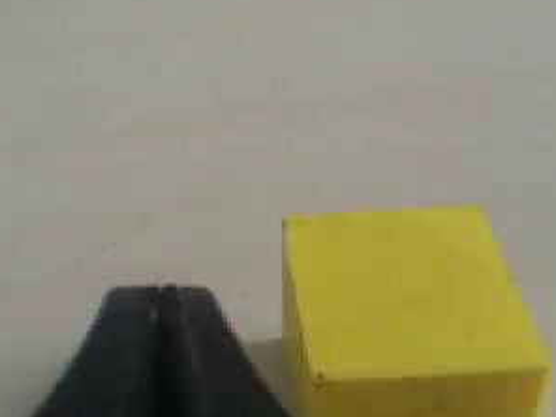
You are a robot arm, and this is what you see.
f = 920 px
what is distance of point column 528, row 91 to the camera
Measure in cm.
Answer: 41.9 cm
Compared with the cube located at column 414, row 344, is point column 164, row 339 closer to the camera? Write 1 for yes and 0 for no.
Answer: 1
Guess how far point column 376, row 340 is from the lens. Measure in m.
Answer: 0.254 m
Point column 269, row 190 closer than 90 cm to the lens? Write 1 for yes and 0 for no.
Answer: 1
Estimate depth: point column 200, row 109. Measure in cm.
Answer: 41.7 cm
